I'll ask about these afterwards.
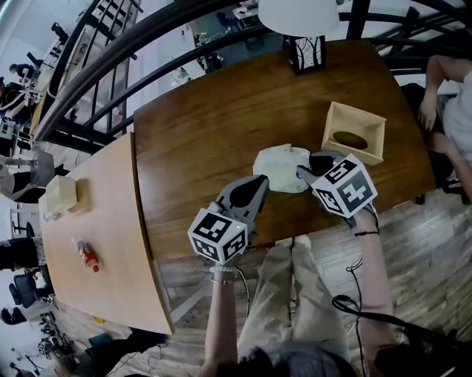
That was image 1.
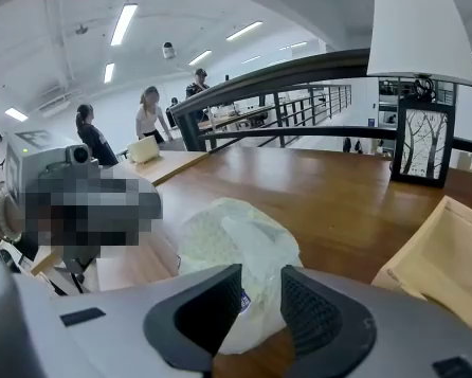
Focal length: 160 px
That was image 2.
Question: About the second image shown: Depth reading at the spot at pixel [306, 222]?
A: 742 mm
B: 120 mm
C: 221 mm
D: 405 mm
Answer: C: 221 mm

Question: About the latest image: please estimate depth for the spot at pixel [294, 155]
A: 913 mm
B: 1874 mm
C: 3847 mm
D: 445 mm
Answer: D: 445 mm

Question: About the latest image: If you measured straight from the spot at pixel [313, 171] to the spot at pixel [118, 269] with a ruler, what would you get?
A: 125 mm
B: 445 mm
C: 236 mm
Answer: B: 445 mm

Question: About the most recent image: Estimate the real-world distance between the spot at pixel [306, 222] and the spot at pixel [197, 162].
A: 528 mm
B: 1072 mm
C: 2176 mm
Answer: A: 528 mm

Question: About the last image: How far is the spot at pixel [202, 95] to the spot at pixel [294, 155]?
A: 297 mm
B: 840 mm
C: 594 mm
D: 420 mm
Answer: C: 594 mm

